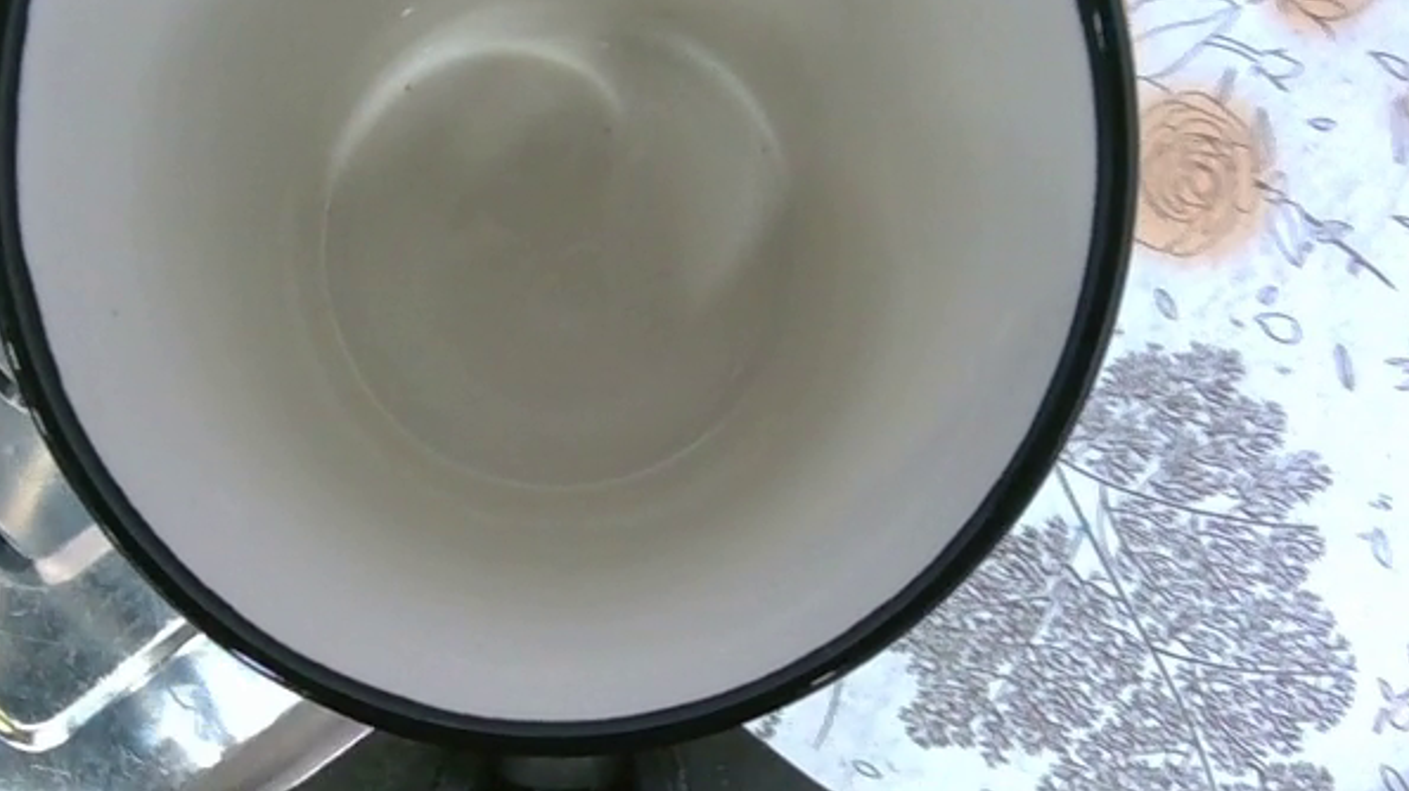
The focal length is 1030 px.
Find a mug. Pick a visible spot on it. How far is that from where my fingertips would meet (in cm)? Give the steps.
Where the fingertips would meet: pixel (563, 635), depth ~ 14.9 cm
Mug: pixel (555, 249), depth ~ 11.0 cm
Forward = object depth - fingertip depth = 11.0 - 14.9 = -3.9 cm
Right of the fingertips ~ -0.1 cm
Down from the fingertips ~ -4.6 cm
Total distance = sqrt(forward**2 + right**2 + down**2) = sqrt((-3.9)**2 + (-0.1)**2 + (-4.6)**2) = 6.0 cm
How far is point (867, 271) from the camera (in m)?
0.095
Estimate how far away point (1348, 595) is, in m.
0.195
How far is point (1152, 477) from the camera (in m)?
0.189
